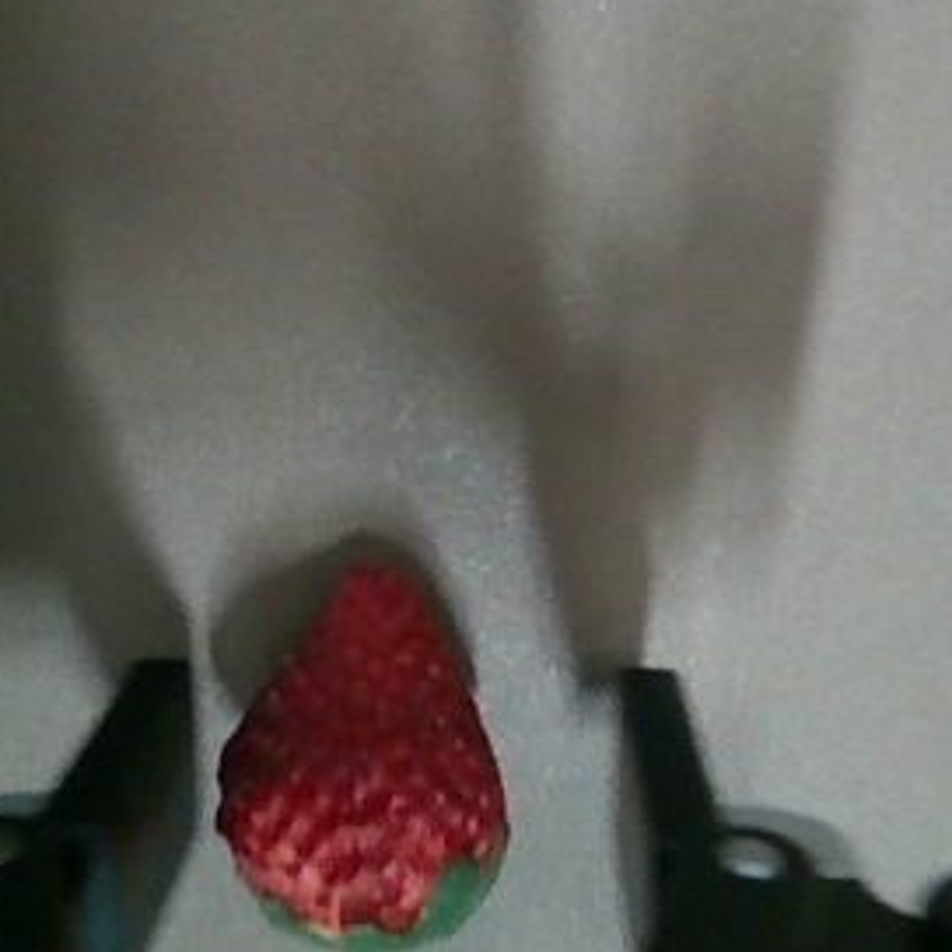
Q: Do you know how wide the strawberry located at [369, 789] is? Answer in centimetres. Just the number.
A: 3.1
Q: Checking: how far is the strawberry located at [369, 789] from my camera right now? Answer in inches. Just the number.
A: 5.3
